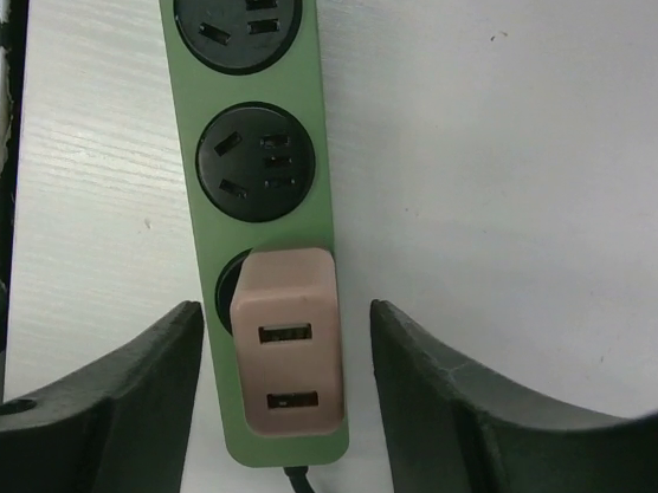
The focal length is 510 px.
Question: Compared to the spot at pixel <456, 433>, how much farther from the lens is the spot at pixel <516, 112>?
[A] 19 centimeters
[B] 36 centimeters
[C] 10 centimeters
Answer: C

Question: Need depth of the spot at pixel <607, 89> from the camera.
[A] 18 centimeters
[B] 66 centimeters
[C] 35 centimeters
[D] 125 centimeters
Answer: A

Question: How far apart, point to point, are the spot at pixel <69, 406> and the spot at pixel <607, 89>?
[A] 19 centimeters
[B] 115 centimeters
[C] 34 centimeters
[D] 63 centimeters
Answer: A

